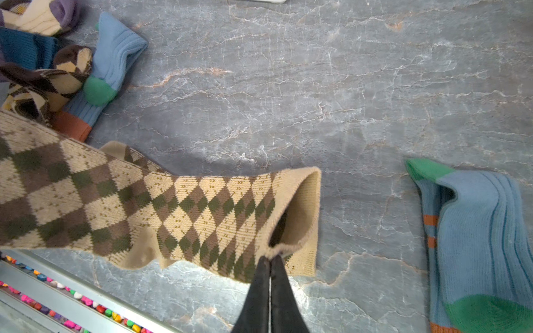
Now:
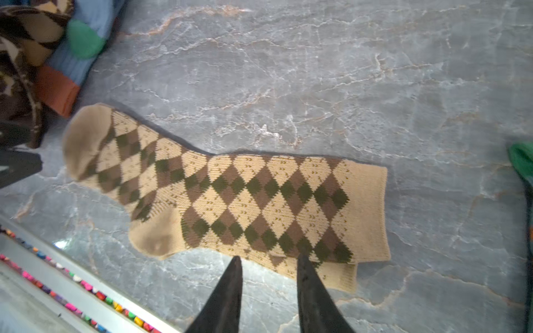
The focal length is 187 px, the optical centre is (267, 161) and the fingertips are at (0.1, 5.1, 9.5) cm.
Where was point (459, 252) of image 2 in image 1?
[382, 237]
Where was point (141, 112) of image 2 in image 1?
[145, 146]
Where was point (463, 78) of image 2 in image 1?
[374, 118]
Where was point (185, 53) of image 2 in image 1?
[181, 101]
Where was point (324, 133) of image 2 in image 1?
[287, 158]
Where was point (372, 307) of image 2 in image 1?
[327, 286]
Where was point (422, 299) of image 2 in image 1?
[361, 275]
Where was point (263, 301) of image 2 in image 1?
[245, 293]
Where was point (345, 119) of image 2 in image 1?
[301, 147]
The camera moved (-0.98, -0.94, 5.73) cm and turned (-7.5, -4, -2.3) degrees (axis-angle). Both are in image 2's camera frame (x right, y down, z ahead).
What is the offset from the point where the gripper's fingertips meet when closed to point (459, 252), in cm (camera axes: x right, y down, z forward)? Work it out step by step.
Match in image 1: (382, 237)
Lens distortion: small
Without the rotation = (382, 237) rotated by (7.5, 4, 2.3) degrees = (392, 217)
Shift in x = 392 - 459 = -67 px
Pixels from centre = 392 - 267 = 125 px
Depth = (focal length * move right - pixels from centre * move ahead) / shift = (187 * (-0.98) - 125 * 5.73) / (-67) = (-183.26 - 716.25) / (-67) = -899.51 / (-67) = 13.4 cm
Right of the camera ≈ 13.8 cm
Down from the camera ≈ 6.1 cm
Offset = (right, down, depth) - fingertips = (13.8, 6.1, 13.4) - (0.1, 5.1, 9.5) = (13.7, 1.0, 3.9) cm
Between the fingers? no
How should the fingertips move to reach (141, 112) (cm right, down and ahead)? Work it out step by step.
Match in image 1: (145, 146)
Lens distortion: small
Without the rotation = (145, 146) rotated by (7.5, 4, 2.3) degrees = (162, 118)
Shift in x = 162 - 141 = 21 px
Pixels from centre = 162 - 267 = -105 px
Depth = (focal length * move right - pixels from centre * move ahead) / shift = (187 * (-0.98) - (-105) * 5.73) / 21 = (-183.26 - (-601.65)) / 21 = 418.39 / 21 = 19.9 cm
Right of the camera ≈ -13.4 cm
Down from the camera ≈ -4.9 cm
Offset = (right, down, depth) - fingertips = (-13.4, -4.9, 19.9) - (0.1, 5.1, 9.5) = (-13.5, -10.0, 10.4) cm
Between the fingers? no
